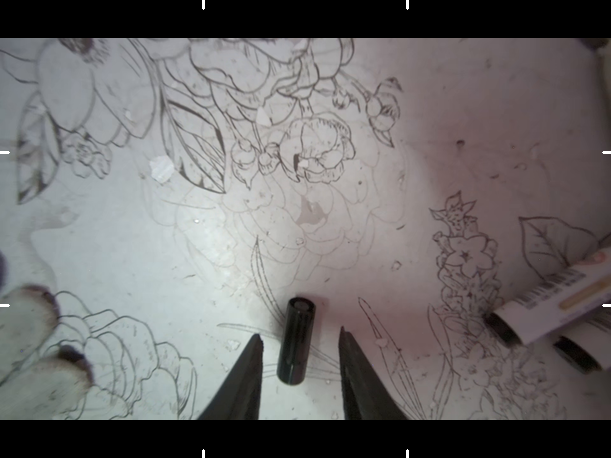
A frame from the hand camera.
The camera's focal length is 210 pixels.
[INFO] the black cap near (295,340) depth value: 9.7 centimetres
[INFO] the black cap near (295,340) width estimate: 1.3 centimetres
